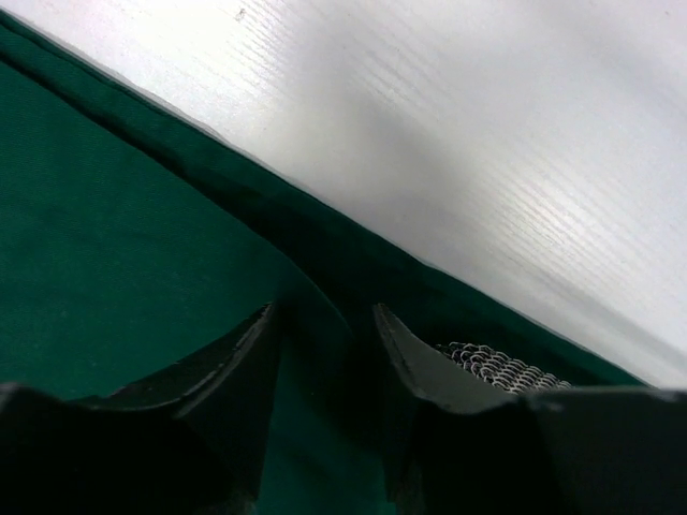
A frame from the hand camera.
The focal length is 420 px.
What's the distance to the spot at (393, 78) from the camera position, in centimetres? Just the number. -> 14.5
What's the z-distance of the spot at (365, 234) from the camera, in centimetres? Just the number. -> 17.0
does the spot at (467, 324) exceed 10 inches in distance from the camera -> nope
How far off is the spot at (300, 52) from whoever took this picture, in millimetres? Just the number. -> 140
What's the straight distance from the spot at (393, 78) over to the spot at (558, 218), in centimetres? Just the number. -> 8.8
